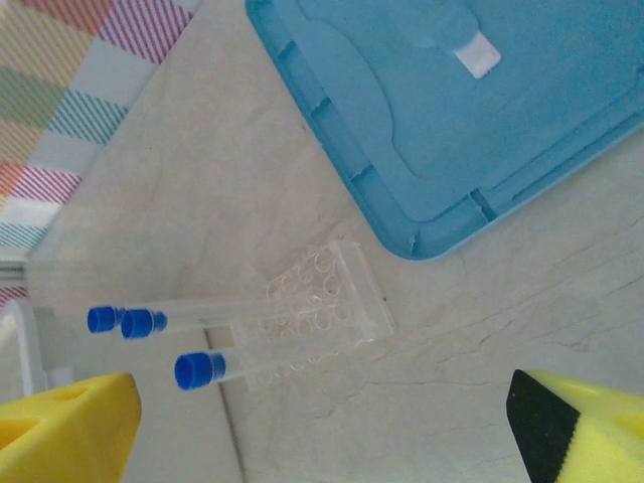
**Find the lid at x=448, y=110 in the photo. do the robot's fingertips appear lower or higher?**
In the photo, the robot's fingertips appear lower than the lid at x=448, y=110.

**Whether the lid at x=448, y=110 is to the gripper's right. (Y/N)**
Y

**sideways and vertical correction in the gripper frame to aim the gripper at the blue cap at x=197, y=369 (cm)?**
Move 5.3 centimeters to the left and 5.0 centimeters down.

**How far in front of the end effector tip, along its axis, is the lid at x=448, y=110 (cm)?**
About 21.0 centimeters, forward only.

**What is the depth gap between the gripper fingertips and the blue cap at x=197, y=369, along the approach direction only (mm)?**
The blue cap at x=197, y=369: 59 millimeters.

